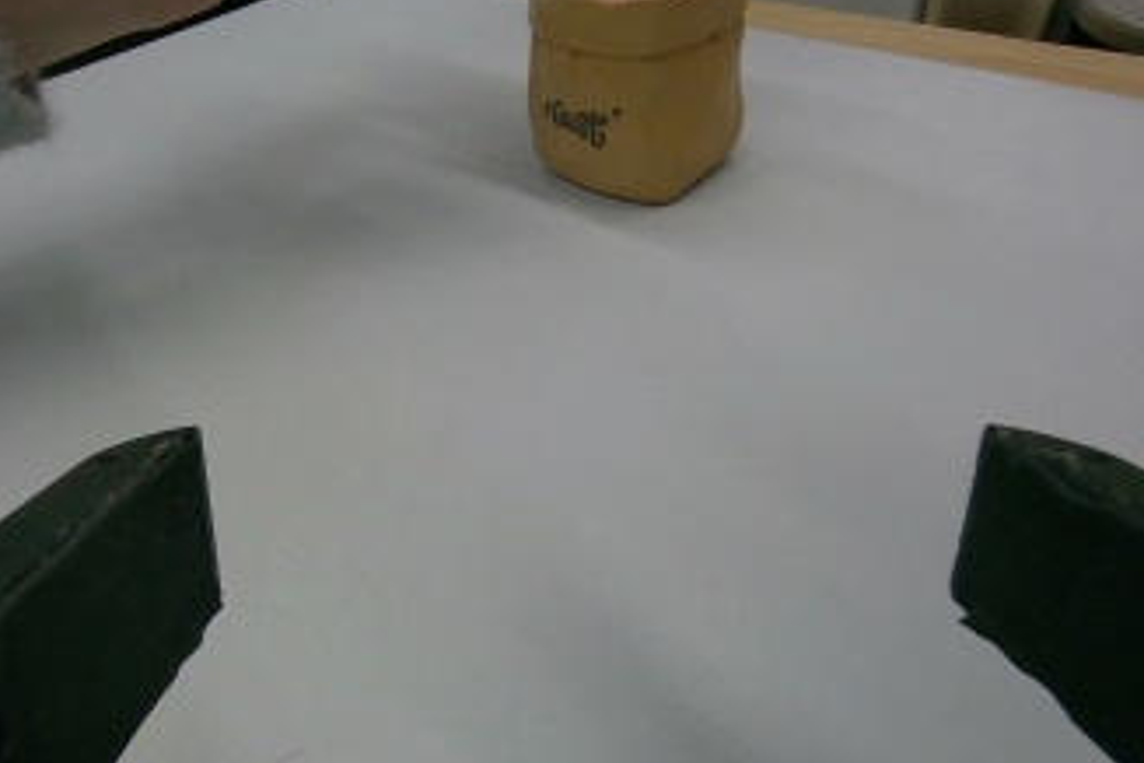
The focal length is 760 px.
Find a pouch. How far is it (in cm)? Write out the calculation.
Location: (641, 89)
Edges: (530, 94), (739, 94)
Size in pixels = 739 - 530 = 209 px
Physical size: about 7.9 cm
Distance = focal length * physical size / size in pixels = 760 * 7.9 / 209 = 28.7 cm
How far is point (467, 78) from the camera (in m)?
0.414
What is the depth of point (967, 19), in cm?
138.1
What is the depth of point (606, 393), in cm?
22.1
